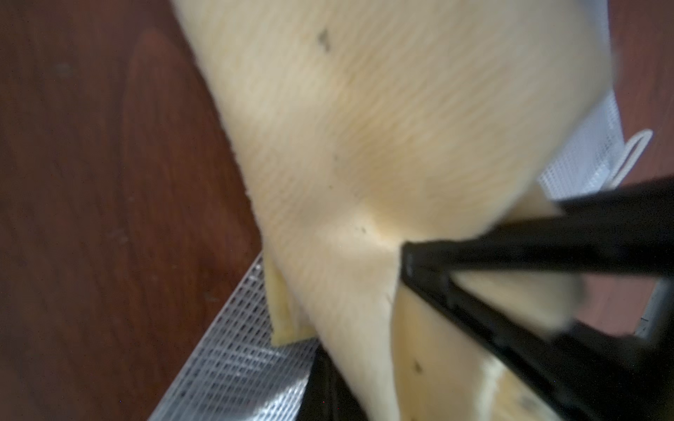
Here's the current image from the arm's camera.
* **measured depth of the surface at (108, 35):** 5.0cm
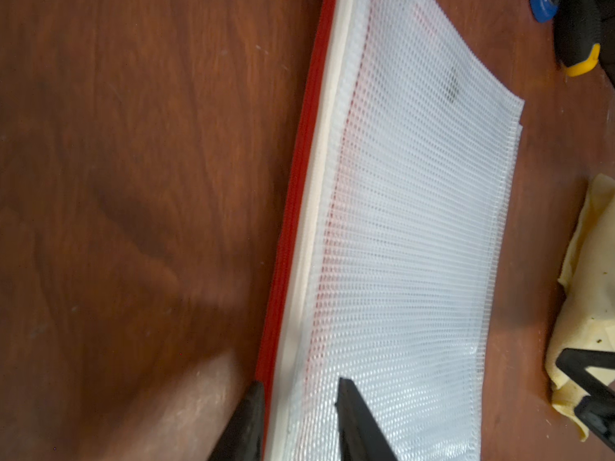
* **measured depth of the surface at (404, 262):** 14.7cm
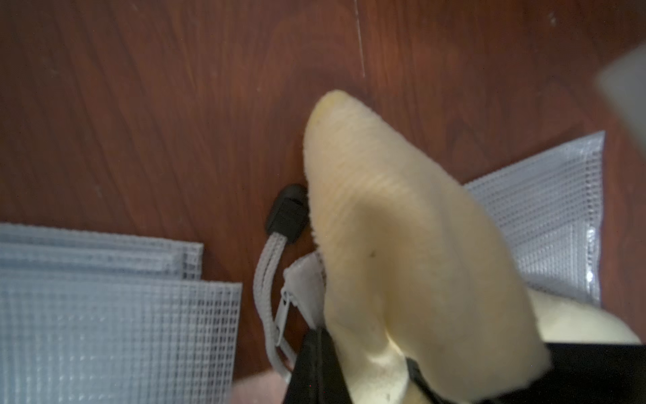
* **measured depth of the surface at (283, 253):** 9.1cm
